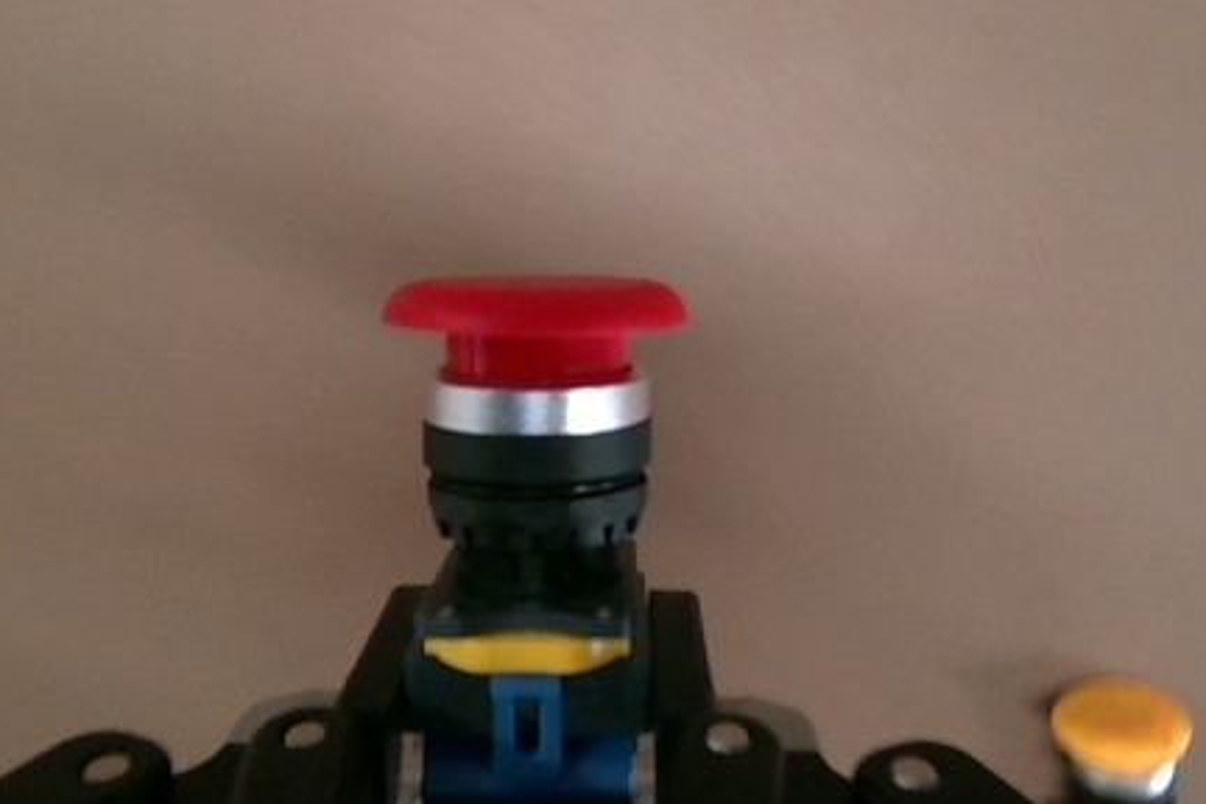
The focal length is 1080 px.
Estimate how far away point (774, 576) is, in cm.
35.0
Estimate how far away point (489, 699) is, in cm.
12.5
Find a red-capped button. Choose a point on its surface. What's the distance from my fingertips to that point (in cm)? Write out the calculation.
Where the fingertips would meet: pixel (550, 657), depth ≈ 16.4 cm
Red-capped button: pixel (517, 330), depth ≈ 13.2 cm
Ahead = object depth − fingertip depth = 13.2 − 16.4 = -3.2 cm
Right of the fingertips ≈ -0.2 cm
Down from the fingertips ≈ -5.2 cm
Straight-line distance = √(ahead² + right² + down²) = √((-3.2)² + (-0.2)² + (-5.2)²) = 6.1 cm
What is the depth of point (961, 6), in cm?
33.1
